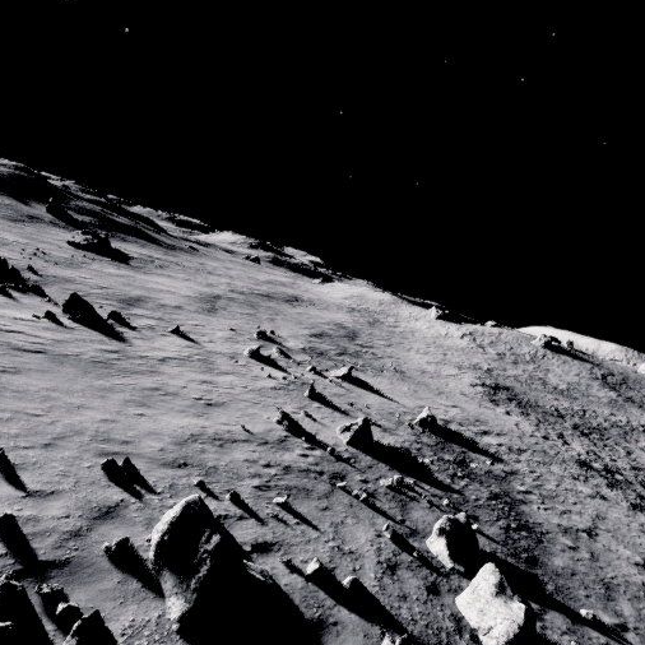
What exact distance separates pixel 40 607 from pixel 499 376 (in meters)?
56.0

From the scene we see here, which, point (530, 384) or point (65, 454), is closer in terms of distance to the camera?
point (65, 454)

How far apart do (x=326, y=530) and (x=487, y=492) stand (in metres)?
10.4

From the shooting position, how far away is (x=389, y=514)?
41.1 feet

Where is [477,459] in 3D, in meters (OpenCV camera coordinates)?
(8.08, 7.15, 21.44)

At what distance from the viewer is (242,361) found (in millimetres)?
25465

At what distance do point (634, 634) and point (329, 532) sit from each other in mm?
8555

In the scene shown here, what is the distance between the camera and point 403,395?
1190 inches

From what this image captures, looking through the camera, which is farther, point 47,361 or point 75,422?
point 47,361

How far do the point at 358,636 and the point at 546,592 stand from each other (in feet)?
23.2

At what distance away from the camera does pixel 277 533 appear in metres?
9.10

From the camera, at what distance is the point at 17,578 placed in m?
5.32

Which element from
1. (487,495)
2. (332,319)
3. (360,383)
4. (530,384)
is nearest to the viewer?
(487,495)

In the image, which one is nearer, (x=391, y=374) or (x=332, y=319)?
(x=391, y=374)

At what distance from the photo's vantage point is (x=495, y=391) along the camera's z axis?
45140 mm

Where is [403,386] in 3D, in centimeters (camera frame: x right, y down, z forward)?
(662, 528, 3339)

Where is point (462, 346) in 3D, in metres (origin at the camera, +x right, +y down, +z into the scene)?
(23.98, 4.12, 70.01)

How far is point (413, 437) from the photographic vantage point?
2134 cm

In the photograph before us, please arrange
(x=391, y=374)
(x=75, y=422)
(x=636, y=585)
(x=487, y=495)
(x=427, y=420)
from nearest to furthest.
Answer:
(x=75, y=422) < (x=636, y=585) < (x=487, y=495) < (x=427, y=420) < (x=391, y=374)

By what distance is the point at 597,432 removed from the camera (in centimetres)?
4180

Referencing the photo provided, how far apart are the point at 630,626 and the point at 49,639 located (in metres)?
13.8

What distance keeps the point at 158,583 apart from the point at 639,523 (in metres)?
23.4

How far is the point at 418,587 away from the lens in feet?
30.5
